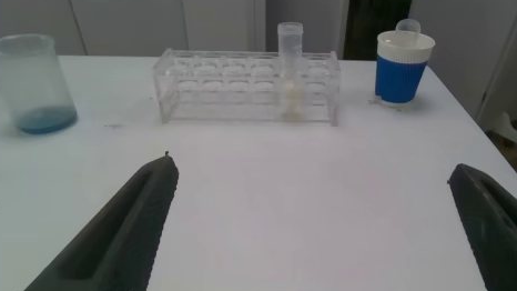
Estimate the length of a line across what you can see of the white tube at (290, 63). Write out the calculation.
Physical size ≈ 12.4 cm
Edge pixels: (290, 22), (291, 121)
Size in the image = √((291 - 290)² + (121 - 22)²) = 99 px
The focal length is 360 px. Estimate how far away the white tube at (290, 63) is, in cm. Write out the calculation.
Depth = focal length · physical size / size in the image = 360 · 12.4 / 99 = 45.1 cm
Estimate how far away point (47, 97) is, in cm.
43.9
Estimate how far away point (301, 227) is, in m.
0.341
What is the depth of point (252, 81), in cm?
48.6
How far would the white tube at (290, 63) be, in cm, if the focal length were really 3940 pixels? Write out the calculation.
Depth = focal length · physical size / size in the image = 3940 · 12.4 / 99 = 493.5 cm
